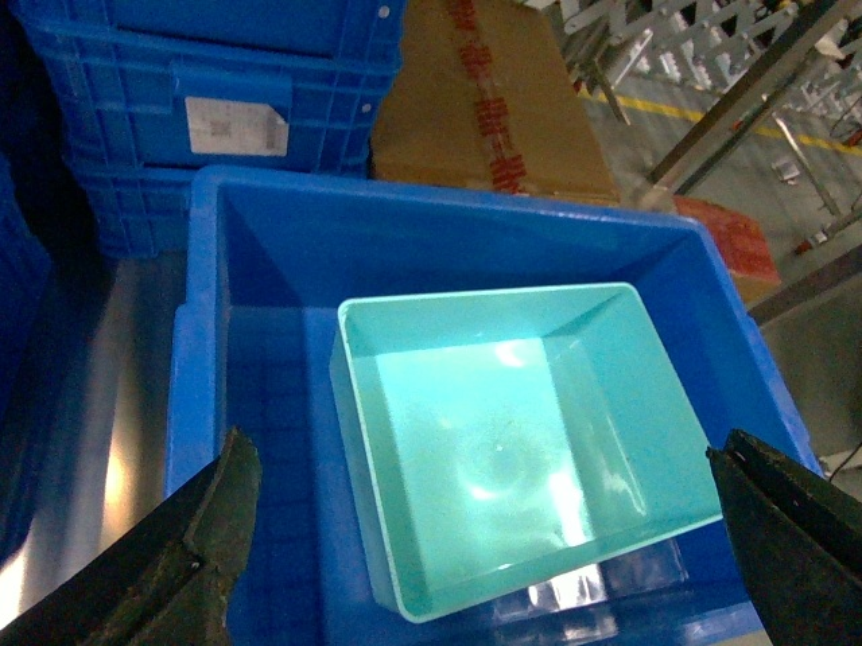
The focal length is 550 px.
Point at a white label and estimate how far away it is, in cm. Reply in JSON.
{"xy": [222, 127], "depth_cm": 53.5}
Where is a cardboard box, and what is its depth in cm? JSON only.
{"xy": [428, 140], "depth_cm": 73.1}
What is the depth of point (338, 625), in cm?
42.9
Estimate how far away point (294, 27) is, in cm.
47.0
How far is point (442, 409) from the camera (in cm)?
53.9
